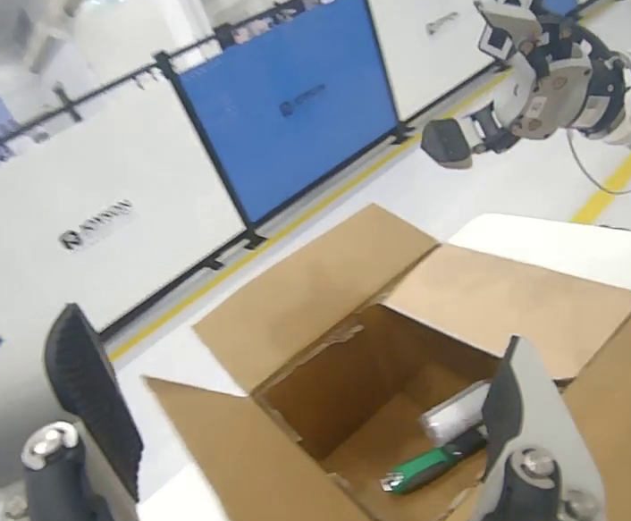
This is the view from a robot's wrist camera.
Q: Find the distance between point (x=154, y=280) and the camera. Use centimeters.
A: Approximately 247 centimeters
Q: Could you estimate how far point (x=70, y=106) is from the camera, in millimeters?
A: Approximately 2125 millimeters
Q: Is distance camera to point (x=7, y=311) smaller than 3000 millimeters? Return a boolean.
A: True
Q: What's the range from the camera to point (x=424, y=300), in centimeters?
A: Approximately 47 centimeters
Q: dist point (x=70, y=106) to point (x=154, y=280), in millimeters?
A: Approximately 972 millimeters
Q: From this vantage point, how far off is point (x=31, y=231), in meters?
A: Approximately 2.05 meters
